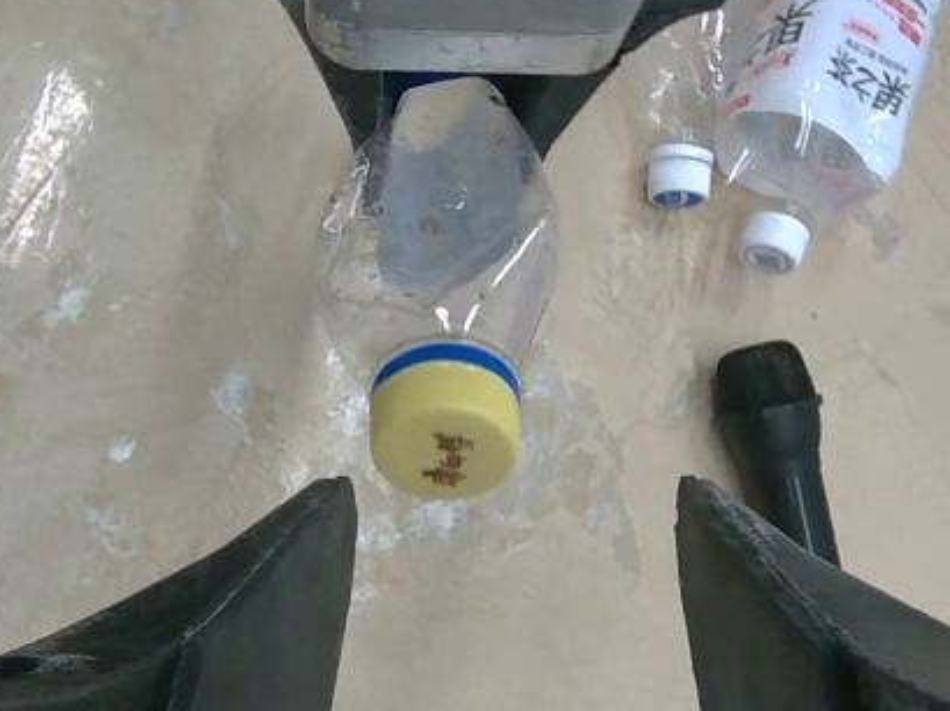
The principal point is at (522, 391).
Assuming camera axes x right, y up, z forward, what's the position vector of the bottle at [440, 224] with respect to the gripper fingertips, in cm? (-1.7, 5.4, 5.0)
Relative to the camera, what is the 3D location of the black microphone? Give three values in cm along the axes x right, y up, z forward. (11.1, -0.4, 41.9)
